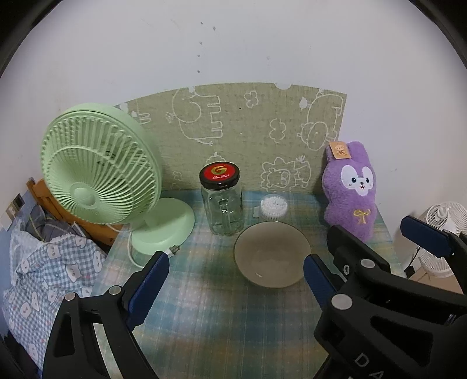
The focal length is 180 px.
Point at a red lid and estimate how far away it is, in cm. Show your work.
Location: (220, 174)
Edges: (199, 175), (239, 175)
Size in the image = 239 - 199 = 40 px
Actual size ≈ 6.9 cm
Distance from the camera = focal length × actual size / size in the image = 180 × 6.9 / 40 = 31.1 cm
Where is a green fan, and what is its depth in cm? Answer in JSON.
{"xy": [102, 172], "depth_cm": 16.4}
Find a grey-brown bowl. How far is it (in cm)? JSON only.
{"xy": [272, 254], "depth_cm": 30.7}
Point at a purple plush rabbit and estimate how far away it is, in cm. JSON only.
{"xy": [352, 189], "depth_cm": 30.4}
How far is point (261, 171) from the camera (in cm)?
43.1
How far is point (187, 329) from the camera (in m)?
0.24
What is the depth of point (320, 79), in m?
0.26
